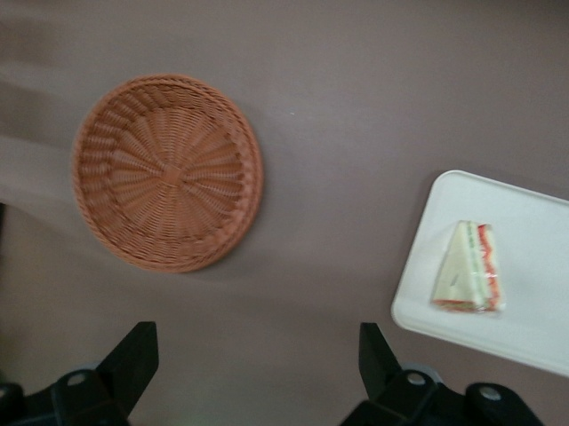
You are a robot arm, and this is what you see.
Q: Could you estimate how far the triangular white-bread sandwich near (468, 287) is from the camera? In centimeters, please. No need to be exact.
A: 47 centimeters
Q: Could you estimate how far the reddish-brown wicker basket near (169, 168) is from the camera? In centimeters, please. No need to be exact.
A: 55 centimeters
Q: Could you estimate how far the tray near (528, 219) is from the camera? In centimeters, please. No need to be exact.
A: 53 centimeters
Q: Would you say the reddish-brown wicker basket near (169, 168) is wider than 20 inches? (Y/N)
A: N
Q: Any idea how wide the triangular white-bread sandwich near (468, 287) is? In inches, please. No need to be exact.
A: 3 inches
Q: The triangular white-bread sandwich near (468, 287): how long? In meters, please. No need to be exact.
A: 0.14 meters
